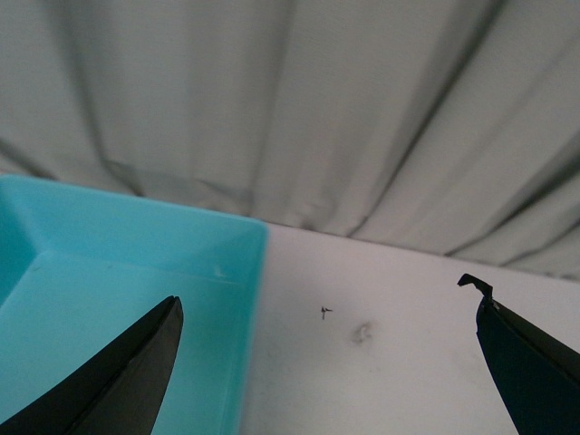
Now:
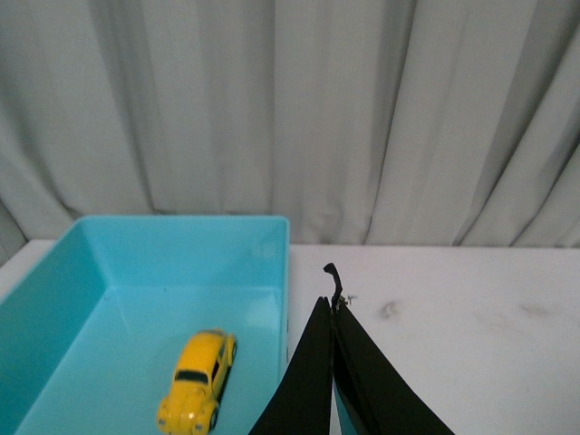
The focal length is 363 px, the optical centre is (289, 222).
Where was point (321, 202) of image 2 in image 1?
[313, 193]
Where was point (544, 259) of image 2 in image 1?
[531, 289]
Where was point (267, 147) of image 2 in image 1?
[261, 122]
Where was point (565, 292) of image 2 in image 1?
hidden
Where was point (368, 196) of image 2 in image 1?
[370, 197]
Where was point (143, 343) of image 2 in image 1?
[76, 340]
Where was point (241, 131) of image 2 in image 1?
[229, 97]
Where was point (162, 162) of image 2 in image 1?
[118, 111]
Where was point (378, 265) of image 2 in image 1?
[360, 269]
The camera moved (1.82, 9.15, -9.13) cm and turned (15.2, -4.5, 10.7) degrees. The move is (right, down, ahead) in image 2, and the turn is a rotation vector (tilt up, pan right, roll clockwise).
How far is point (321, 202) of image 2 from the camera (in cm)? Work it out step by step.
In image 1: (313, 193)
Lens distortion: small
Without the rotation = (313, 193) rotated by (-15.2, 4.5, -10.7) degrees = (346, 283)
Parallax in y = 283 - 202 = 81 px
Pixels from centre = 283 - 222 = 61 px
Depth = (focal length * move down - pixels from centre * move ahead) / parallax = (363 * 9.15 - 61 * (-9.13)) / 81 = (3321.45 - (-556.93)) / 81 = 3878.38 / 81 = 47.9 cm
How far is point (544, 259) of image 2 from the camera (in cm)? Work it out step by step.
In image 1: (531, 289)
Lens distortion: small
Without the rotation = (531, 289) rotated by (-15.2, 4.5, -10.7) degrees = (614, 346)
Parallax in y = 346 - 259 = 87 px
Pixels from centre = 346 - 222 = 124 px
Depth = (focal length * move down - pixels from centre * move ahead) / parallax = (363 * 9.15 - 124 * (-9.13)) / 87 = (3321.45 - (-1132.12)) / 87 = 4453.57 / 87 = 51.2 cm
